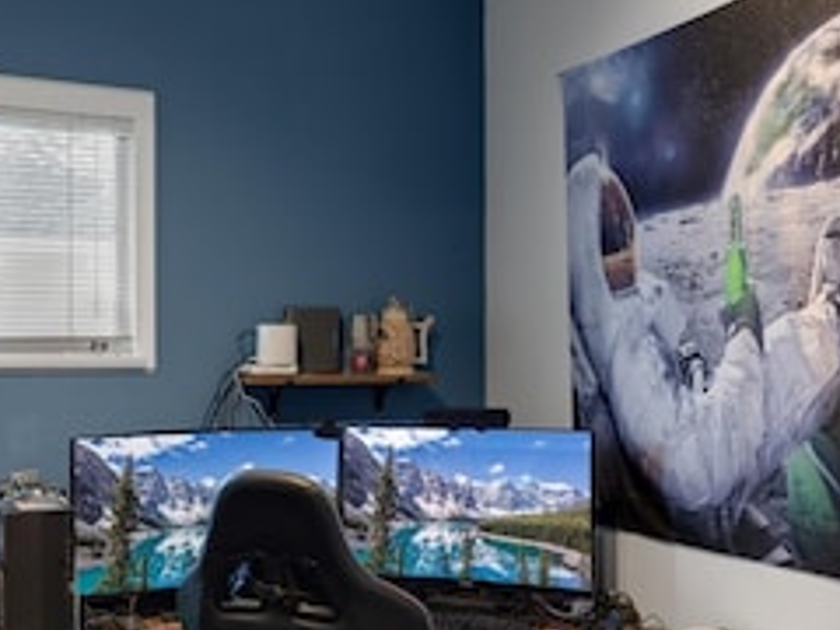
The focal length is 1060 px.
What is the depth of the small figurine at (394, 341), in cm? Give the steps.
Edge pixels: (395, 297), (395, 376)
Real size ≈ 25.4 cm
Size in pixels = 376 − 297 = 79 px
Depth = focal length × real size / size in pixels = 1060 × 25.4 / 79 = 340.8 cm
